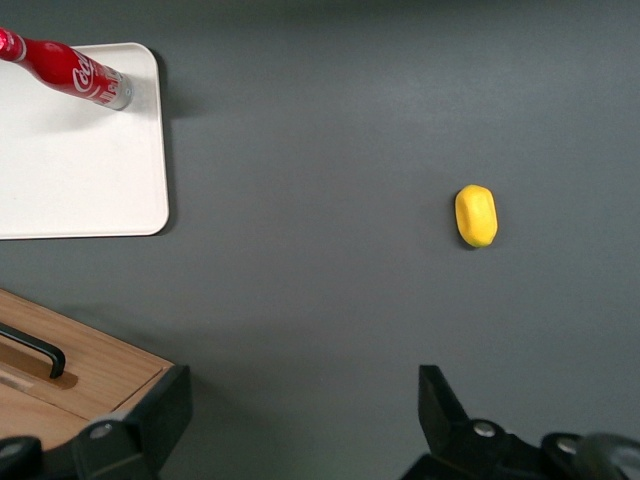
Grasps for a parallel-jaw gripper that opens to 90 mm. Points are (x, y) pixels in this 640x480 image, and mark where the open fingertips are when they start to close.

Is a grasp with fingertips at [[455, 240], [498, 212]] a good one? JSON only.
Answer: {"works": true}

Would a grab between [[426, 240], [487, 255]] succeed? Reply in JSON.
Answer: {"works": false, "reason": "slips"}

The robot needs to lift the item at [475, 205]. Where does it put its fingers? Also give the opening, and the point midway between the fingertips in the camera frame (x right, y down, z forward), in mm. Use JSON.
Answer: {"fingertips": [[448, 220], [497, 211]], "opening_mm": 66, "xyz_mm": [201, -34, 522]}

